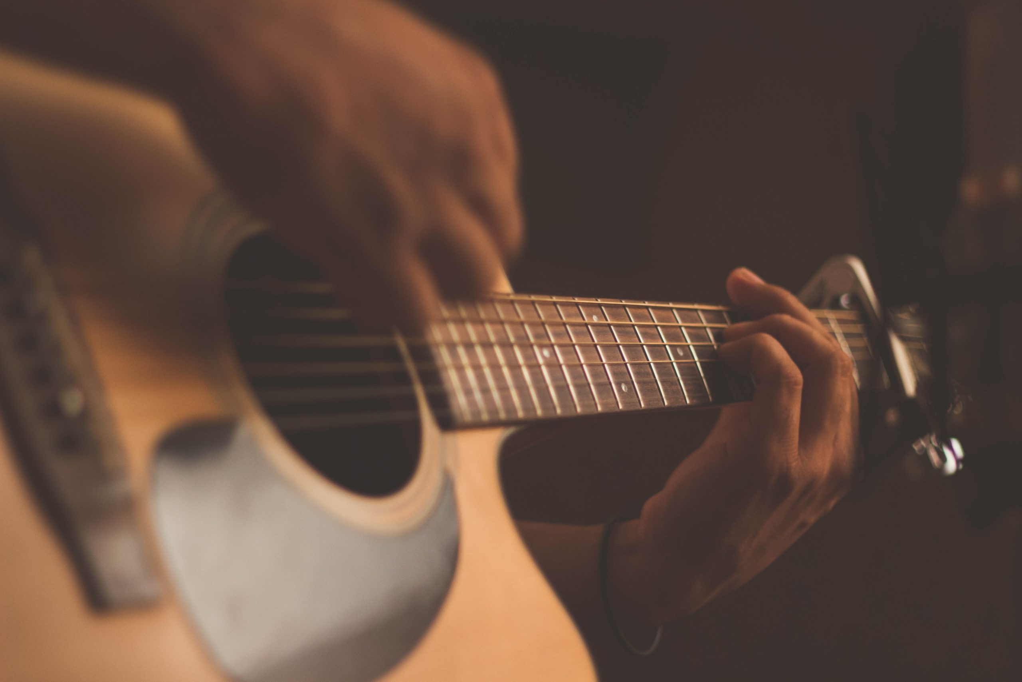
1. Identify the one closer to the camera: the guitar sound hole at (321, 372) or point (181, 353).
Point (181, 353).
2. From the camera, how far is point (448, 364), in meters?
0.297 meters.
3. closer one? point (533, 335) / point (35, 253)
Point (35, 253).
4. Roughly how far is point (181, 353) from the guitar sound hole at (321, 372) in the actual scene, in meters?
0.051 meters.
